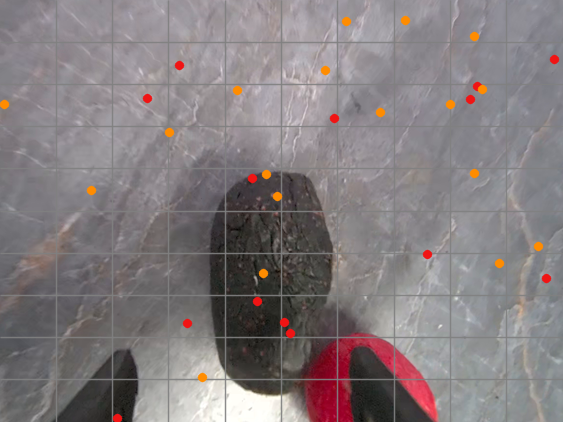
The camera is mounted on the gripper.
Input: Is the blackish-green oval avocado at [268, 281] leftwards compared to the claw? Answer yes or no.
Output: no
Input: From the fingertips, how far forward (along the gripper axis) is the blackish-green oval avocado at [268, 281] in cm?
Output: 3.2 cm
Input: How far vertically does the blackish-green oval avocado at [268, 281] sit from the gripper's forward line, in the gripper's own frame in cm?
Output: up 0.3 cm
